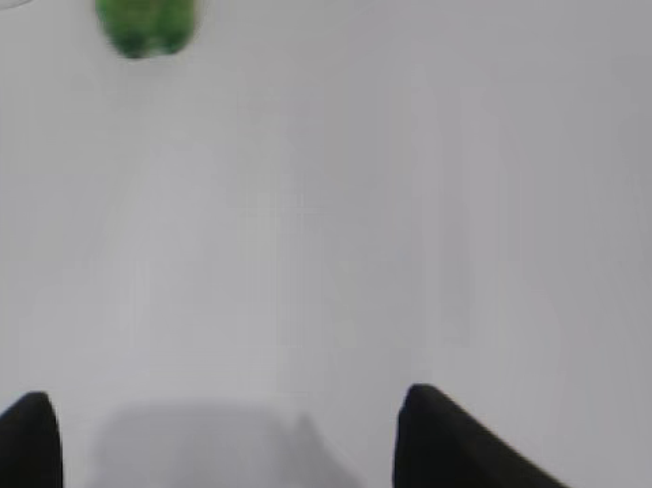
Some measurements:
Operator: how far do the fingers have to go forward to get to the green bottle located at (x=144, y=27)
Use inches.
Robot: 11.7 in forward.
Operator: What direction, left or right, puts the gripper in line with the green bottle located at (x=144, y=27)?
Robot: Looks like left.
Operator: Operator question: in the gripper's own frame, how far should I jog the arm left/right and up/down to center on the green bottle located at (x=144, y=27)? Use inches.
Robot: The gripper should go 1.7 in left and 2.3 in up.
